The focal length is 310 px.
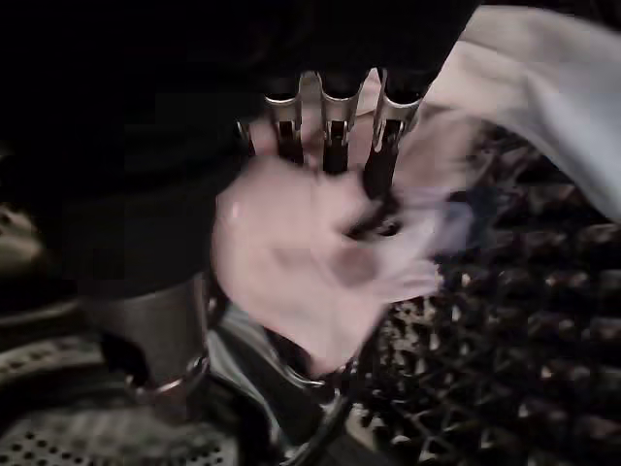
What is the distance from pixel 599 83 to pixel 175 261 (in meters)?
0.135

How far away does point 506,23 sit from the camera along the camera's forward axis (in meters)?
0.101

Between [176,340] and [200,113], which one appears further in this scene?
[176,340]

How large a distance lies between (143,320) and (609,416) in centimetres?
13.9

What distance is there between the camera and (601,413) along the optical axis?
9.4 cm

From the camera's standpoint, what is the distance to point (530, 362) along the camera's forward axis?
115 mm

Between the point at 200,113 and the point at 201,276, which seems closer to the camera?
the point at 200,113

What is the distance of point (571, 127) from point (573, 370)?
0.080 meters

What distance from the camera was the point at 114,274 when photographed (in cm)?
6.5

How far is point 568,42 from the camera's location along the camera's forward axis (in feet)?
0.316

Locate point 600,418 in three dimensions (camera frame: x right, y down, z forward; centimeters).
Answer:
(9.5, 5.3, 9.4)

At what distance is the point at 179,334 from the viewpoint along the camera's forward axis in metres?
0.080

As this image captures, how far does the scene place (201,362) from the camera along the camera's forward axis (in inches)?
3.54

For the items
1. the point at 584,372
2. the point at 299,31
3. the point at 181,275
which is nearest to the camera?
the point at 299,31

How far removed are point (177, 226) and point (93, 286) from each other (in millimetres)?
23

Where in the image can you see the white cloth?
(300,252)

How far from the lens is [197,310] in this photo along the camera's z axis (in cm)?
8.2

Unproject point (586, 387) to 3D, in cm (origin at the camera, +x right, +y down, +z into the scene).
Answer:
(9.4, 4.5, 9.8)
